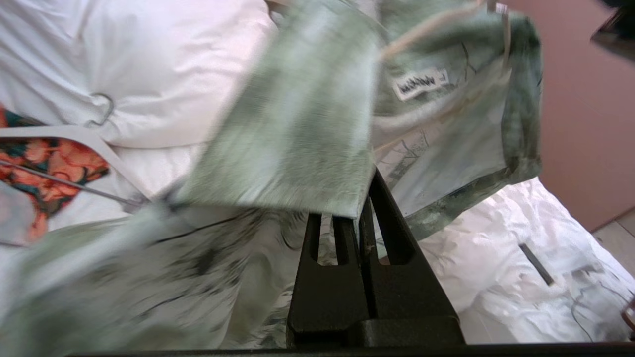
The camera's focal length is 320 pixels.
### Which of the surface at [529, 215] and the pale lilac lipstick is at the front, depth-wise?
No pale lilac lipstick in this image.

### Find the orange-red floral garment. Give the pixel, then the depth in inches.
[44, 163], 28 inches

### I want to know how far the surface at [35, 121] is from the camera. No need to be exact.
About 29 inches.

